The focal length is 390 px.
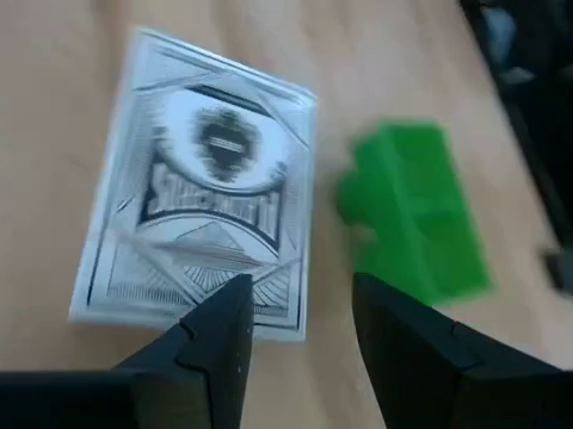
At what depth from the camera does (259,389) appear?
0.403 ft

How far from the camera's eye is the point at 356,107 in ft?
0.603

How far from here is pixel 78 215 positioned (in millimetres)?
111

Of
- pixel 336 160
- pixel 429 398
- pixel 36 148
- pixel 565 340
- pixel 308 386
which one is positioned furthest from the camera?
pixel 565 340

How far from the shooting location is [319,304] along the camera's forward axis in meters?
0.143

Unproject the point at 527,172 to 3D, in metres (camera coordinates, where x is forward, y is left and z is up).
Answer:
(0.241, -0.145, 0.025)

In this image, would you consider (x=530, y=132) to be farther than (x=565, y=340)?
Yes

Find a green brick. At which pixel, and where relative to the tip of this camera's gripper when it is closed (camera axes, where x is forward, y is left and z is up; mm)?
(416, 224), offset (19, -39, 17)

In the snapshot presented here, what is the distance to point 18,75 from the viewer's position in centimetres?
11.4

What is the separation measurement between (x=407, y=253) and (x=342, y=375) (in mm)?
52

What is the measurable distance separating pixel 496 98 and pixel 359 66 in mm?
110

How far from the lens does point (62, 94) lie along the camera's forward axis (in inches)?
4.68

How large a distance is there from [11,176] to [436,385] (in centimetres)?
11.8

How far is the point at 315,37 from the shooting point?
18.4 centimetres

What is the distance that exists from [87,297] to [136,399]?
82 millimetres

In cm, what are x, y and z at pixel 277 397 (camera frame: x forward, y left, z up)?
(12.5, 0.3, -6.0)

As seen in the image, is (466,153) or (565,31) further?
(565,31)

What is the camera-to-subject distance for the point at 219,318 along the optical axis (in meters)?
0.075
